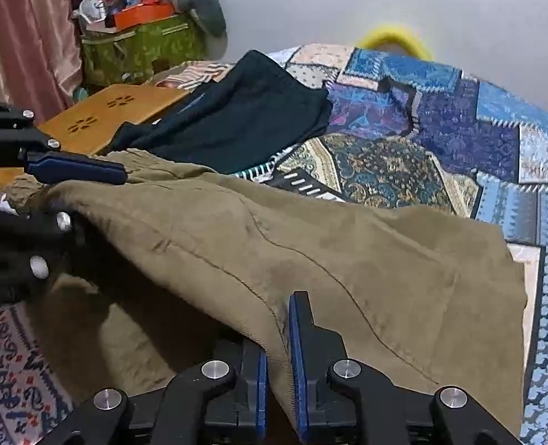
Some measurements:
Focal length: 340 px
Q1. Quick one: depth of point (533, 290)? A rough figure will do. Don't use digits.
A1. twenty-six centimetres

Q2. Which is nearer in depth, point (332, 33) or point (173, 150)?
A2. point (173, 150)

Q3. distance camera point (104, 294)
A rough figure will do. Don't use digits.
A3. sixteen centimetres

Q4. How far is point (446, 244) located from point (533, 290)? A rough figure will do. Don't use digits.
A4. ten centimetres

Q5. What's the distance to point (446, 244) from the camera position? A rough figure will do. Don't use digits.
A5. twenty-nine centimetres

